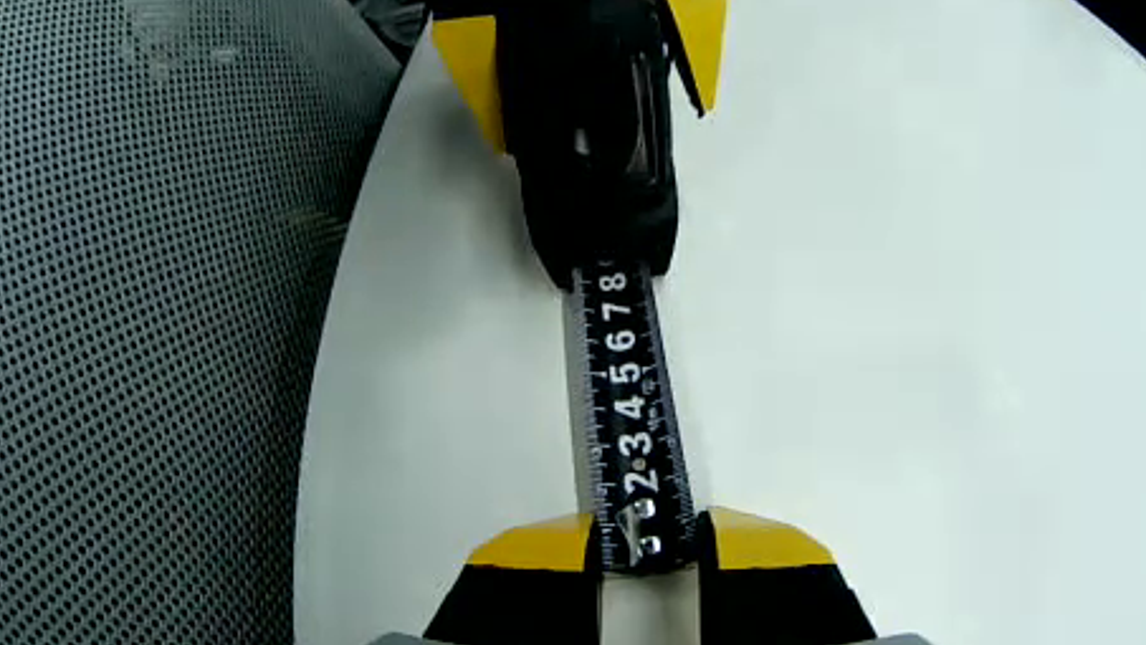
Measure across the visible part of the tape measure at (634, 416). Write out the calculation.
Physical size ≈ 2.4 cm
Opposite edges: (581, 426), (673, 409)
Size in the image = sqrt((673 - 581)^2 + (426 - 409)^2) = 94 px
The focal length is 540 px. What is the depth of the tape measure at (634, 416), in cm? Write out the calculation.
Distance = focal length * physical size / size in the image = 540 * 2.4 / 94 = 13.8 cm
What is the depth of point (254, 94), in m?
0.17
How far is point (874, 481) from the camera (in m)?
0.13
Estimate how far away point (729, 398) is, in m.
0.15
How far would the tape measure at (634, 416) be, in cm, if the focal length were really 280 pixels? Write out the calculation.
Distance = focal length * physical size / size in the image = 280 * 2.4 / 94 = 7.1 cm
